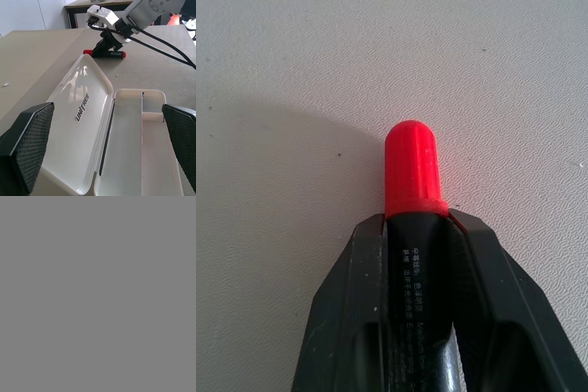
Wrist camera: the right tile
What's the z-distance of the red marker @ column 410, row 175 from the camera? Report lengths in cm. Estimated at 9.2cm.
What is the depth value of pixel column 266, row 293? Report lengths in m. Close to 0.095m.
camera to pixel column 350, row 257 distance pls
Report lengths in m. Estimated at 0.070m.
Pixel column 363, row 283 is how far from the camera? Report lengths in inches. About 2.5in.
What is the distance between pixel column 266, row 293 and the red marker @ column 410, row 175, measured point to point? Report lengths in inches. ~2.2in
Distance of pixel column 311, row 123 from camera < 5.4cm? No
